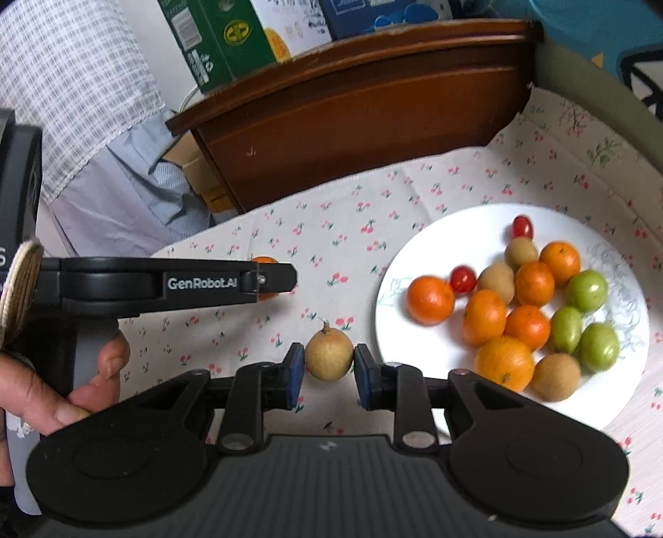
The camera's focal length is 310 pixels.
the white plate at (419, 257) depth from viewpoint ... 23.7cm
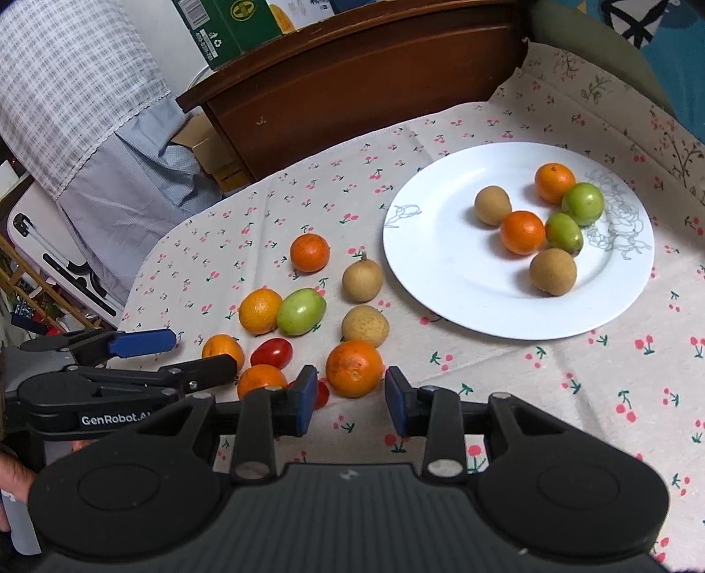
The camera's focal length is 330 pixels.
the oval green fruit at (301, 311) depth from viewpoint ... 22.1cm
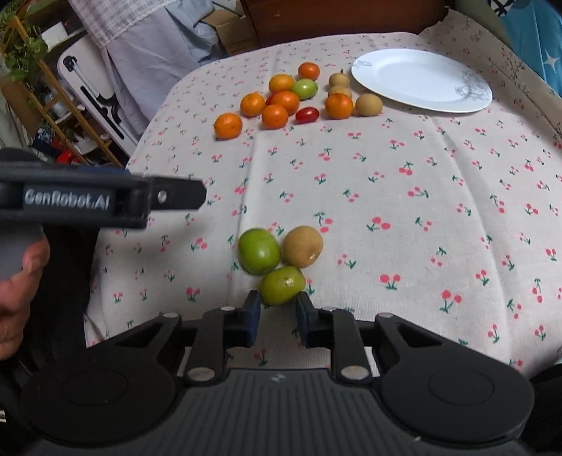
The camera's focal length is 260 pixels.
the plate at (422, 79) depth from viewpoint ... 27.9cm
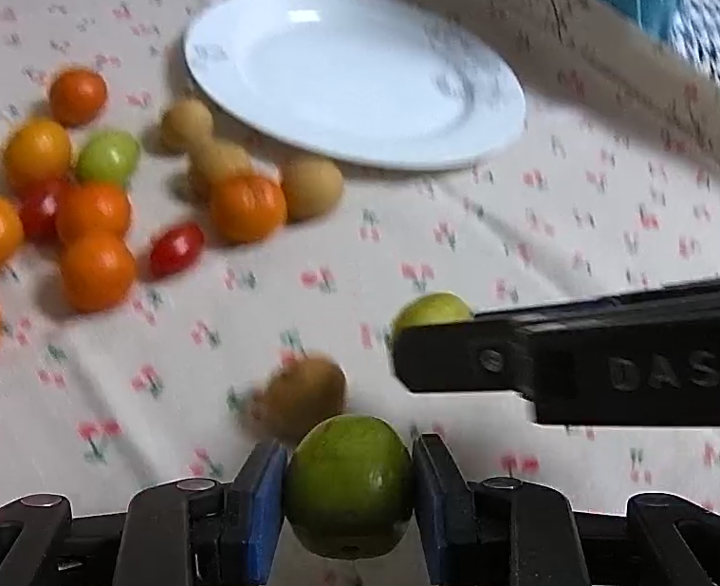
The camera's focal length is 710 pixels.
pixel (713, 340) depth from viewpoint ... 10.9cm
